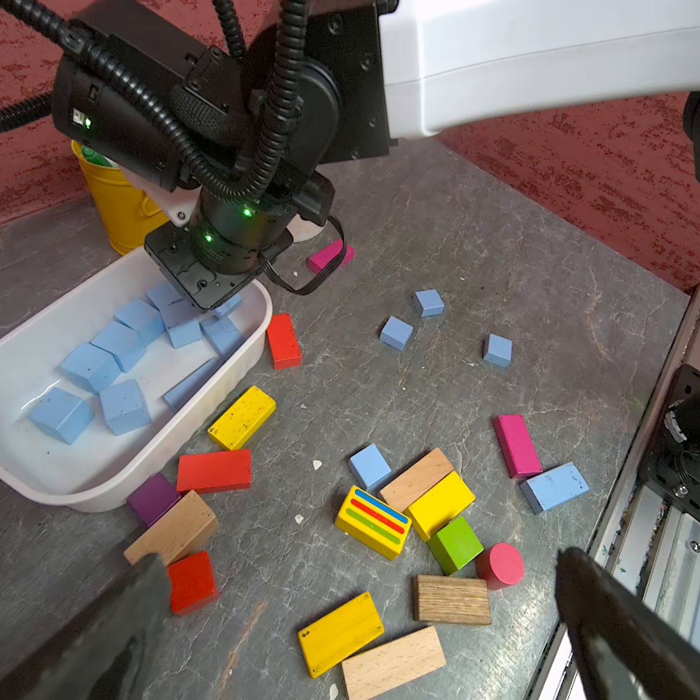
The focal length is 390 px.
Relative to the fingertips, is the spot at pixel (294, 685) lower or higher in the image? In the image, the spot at pixel (294, 685) appears lower than the fingertips.
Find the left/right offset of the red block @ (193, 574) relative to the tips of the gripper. 12.2 centimeters to the left, approximately.
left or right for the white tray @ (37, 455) It's left for the white tray @ (37, 455).
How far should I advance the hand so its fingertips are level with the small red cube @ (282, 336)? It's 32.8 centimeters.
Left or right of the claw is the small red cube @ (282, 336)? The small red cube @ (282, 336)? left.
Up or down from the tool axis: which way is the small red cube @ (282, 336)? It's down in the gripper's frame.
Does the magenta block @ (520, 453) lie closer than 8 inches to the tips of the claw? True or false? false
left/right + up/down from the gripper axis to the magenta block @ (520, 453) Move the gripper 15.9 centimeters to the right and 18.1 centimeters down.
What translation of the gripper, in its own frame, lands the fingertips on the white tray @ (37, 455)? In the gripper's own frame, the offset from the fingertips to the white tray @ (37, 455) is 27.7 centimeters to the left, 14.2 centimeters down and 19.8 centimeters forward.
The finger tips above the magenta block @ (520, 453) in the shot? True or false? False.
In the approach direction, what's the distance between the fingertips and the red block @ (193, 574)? The red block @ (193, 574) is 12.1 centimeters ahead.
